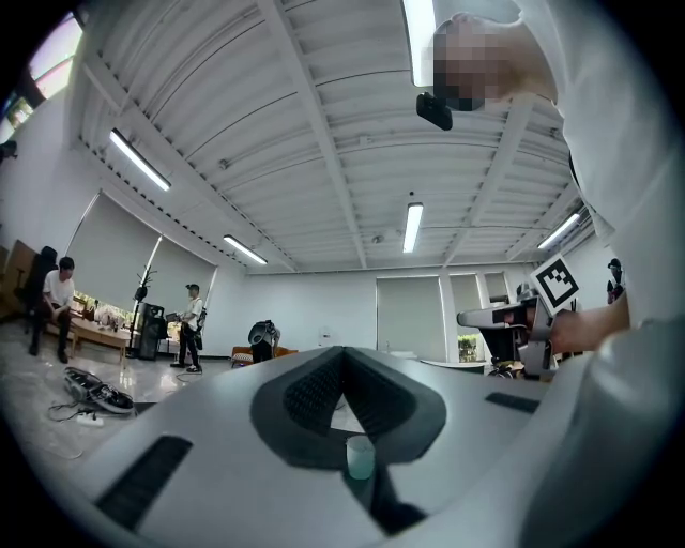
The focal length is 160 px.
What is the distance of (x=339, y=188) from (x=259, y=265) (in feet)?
12.900

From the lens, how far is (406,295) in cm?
360.5

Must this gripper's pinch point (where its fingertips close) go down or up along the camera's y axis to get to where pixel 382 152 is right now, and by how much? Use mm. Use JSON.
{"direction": "up", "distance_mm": 1334}

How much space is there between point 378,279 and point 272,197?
2.916 m

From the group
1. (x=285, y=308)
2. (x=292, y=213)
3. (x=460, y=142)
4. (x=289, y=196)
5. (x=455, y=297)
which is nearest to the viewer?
(x=460, y=142)

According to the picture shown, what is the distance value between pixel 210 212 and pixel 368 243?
3.114 meters

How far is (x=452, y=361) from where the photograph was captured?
8.980 feet

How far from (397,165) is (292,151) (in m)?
1.192

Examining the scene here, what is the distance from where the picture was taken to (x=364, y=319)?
3.582 m

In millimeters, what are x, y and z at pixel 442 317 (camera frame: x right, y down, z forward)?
(2246, 1039, 3215)

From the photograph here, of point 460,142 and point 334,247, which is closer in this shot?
point 460,142

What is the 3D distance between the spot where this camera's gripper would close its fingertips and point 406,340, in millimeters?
3711

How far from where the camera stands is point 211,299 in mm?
3651

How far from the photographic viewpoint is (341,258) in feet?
12.732

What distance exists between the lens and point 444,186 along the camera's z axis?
1.776 meters

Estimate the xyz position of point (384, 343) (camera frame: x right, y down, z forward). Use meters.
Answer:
(0.927, 1.579, 3.306)

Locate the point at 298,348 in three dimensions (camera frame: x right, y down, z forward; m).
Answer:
(-1.067, 1.864, 3.599)

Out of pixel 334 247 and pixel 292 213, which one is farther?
pixel 334 247

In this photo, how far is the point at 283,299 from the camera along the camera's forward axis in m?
4.230

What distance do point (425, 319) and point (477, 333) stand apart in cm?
129.1

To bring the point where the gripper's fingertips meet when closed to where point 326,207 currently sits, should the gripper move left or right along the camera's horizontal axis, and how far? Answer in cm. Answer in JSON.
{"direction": "left", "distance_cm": 24.1}

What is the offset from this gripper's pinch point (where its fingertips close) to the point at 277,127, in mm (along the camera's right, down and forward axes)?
(-658, -1499, 1132)

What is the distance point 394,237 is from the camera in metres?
2.939

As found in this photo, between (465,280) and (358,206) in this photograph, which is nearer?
(358,206)

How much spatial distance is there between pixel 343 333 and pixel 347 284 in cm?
119.8

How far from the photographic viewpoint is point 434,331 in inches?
124.06

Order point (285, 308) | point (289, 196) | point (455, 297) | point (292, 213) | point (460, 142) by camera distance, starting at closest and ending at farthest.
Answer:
point (460, 142)
point (289, 196)
point (292, 213)
point (455, 297)
point (285, 308)
